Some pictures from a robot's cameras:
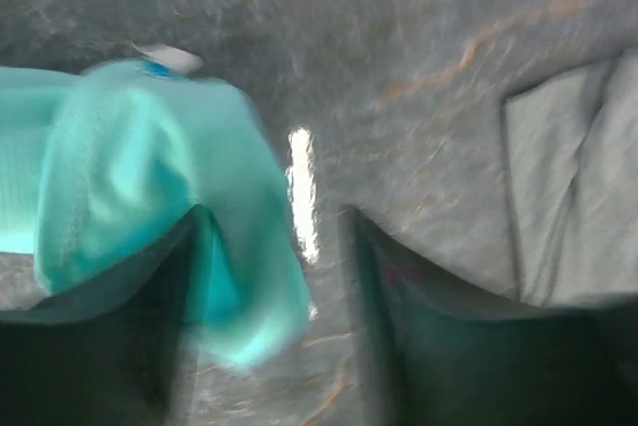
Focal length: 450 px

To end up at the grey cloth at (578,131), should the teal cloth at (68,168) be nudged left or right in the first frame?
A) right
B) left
A)
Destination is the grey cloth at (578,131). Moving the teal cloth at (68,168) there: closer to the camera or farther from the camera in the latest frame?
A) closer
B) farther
B)
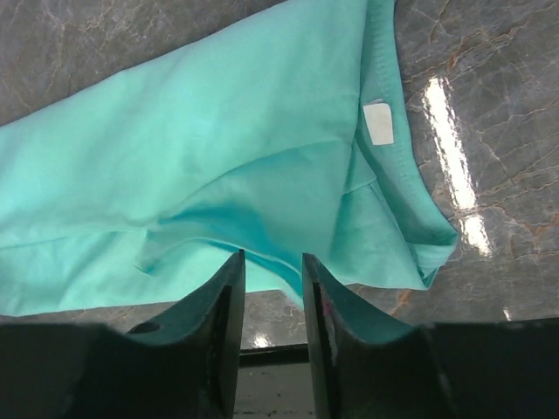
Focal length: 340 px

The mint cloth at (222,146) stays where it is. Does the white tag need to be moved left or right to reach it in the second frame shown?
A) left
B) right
A)
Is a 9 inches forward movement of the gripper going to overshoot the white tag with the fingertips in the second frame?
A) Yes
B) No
A)
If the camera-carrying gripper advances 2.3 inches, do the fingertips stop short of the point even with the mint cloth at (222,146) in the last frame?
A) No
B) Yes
B)
